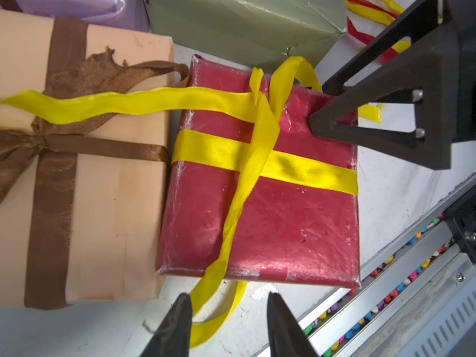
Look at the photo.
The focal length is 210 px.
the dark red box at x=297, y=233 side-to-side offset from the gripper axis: Right: 0.043 meters.
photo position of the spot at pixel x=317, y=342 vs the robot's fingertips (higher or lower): Lower.
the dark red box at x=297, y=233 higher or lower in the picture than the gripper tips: Higher.
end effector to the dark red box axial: 0.049 meters.
